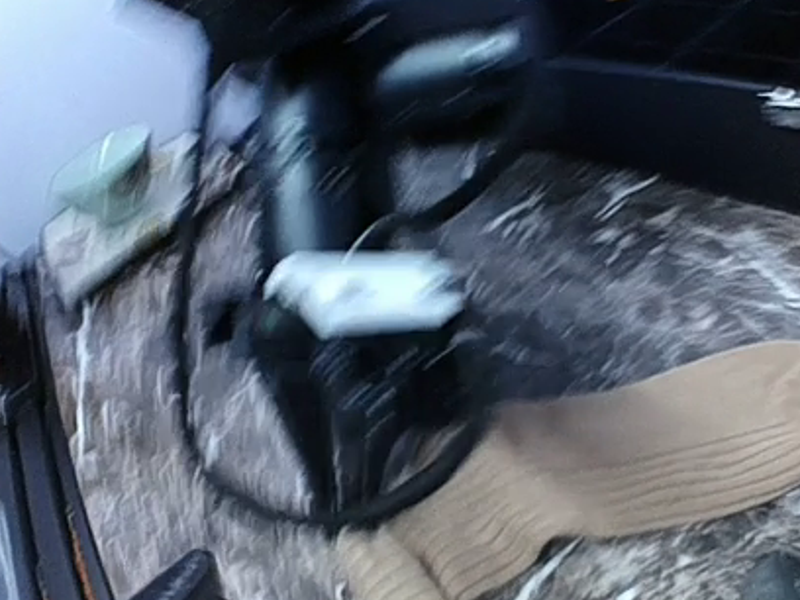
Looking at the image, the black case at (767, 67) is positioned relative to the tan sock in this vertical direction: up.
the depth move for the black case at (767, 67) to reach the tan sock, relative to the camera, is closer
To come in line with the gripper, the black case at (767, 67) has to travel across the image to the left.
